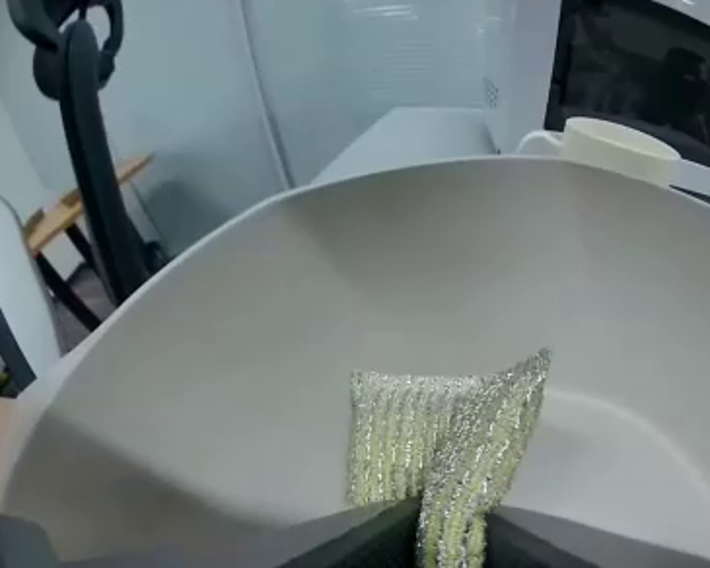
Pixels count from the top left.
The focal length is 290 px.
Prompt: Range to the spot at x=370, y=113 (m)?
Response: 1.165

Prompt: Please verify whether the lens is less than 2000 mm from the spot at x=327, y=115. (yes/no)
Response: Yes.

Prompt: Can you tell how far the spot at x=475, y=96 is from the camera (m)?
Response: 0.988

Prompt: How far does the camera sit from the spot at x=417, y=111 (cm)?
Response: 61.7

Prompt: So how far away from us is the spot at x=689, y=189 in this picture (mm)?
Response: 228

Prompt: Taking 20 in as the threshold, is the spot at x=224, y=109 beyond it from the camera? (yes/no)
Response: Yes.

